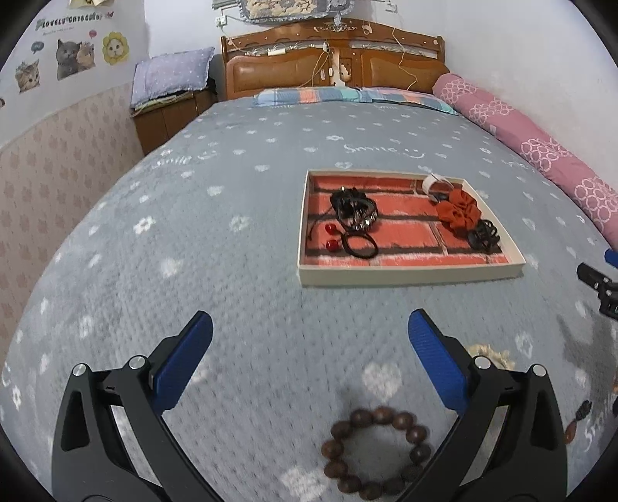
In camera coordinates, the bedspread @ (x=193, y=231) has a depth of 357 millimetres.
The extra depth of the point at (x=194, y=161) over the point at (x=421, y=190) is 167 millimetres.
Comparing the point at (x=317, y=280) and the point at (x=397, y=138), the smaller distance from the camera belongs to the point at (x=317, y=280).
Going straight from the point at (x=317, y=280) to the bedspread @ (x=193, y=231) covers 225 millimetres.
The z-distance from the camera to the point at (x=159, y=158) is 665 millimetres.
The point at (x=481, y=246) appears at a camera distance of 299 millimetres.
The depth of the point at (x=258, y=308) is 255 millimetres.
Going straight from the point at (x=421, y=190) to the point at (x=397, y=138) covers 362 millimetres.
